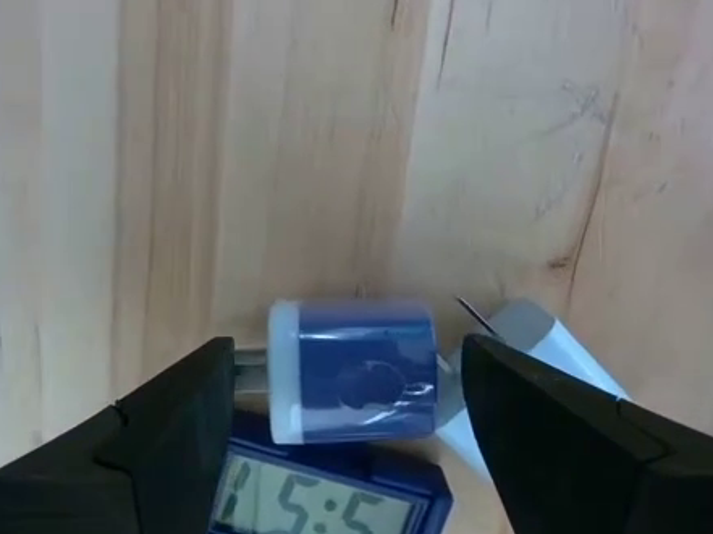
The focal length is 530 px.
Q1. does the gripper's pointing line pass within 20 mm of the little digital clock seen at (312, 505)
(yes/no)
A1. no

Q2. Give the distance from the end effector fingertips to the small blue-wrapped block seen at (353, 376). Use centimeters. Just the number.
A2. 0.3

